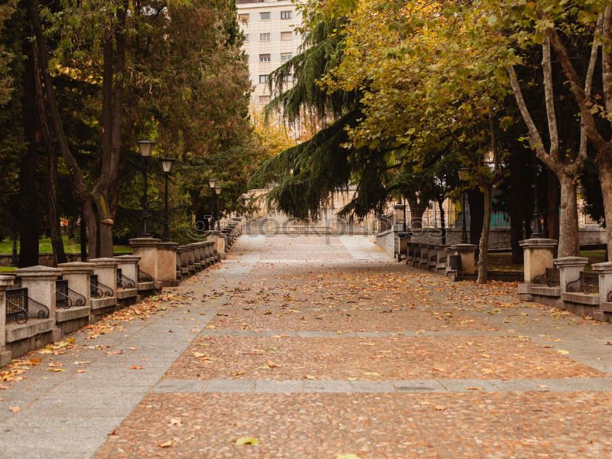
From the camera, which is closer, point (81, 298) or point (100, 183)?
point (81, 298)

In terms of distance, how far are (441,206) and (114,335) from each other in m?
19.0

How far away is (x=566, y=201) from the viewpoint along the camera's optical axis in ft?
51.0

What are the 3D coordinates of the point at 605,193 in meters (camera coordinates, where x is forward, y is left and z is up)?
(14.02, -5.90, 0.72)

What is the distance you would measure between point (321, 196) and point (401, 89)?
23.3 ft

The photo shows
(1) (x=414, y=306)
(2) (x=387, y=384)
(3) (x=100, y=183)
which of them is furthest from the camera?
(3) (x=100, y=183)

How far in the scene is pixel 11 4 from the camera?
16494 mm

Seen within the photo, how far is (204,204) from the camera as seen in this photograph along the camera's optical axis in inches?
1658

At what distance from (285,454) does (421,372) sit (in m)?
3.38

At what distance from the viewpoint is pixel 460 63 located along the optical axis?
51.6 feet

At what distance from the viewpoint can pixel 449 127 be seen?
20.4 meters

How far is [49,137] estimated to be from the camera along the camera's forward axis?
18727mm

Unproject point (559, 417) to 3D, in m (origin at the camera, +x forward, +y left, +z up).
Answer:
(6.21, -2.21, -1.64)

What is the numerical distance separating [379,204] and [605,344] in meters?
17.8

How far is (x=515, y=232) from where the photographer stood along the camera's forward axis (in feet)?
88.4

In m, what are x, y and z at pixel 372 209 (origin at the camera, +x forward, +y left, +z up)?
(27.62, -2.56, 0.78)

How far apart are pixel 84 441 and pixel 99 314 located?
8.05 meters

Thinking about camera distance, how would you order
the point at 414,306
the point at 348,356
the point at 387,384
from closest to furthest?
the point at 387,384 → the point at 348,356 → the point at 414,306

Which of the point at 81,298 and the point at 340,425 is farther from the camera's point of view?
the point at 81,298

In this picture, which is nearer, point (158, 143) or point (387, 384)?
point (387, 384)

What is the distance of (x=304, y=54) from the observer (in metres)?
27.6

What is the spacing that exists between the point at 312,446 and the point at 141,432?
144 centimetres

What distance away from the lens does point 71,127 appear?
21.8m
